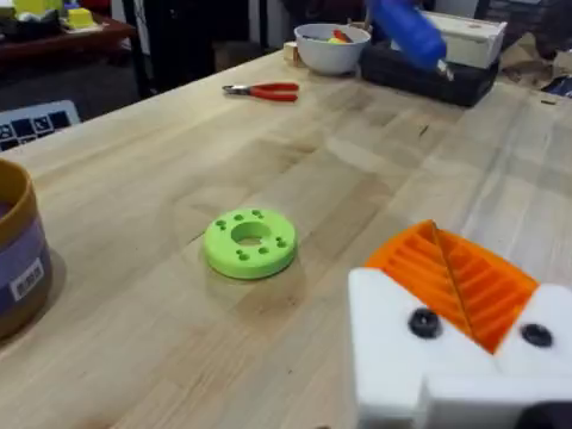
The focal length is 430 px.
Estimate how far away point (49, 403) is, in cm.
29.2
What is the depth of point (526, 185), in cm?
57.3
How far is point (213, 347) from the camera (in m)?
0.34
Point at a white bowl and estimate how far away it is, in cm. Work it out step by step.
Pixel: (331, 49)
Edge pixels: (298, 49), (362, 49)
Apparent size = 362 - 298 = 64 px
Actual size ~ 12.5 cm
Depth = focal length * actual size / apparent size = 430 * 12.5 / 64 = 84.0 cm
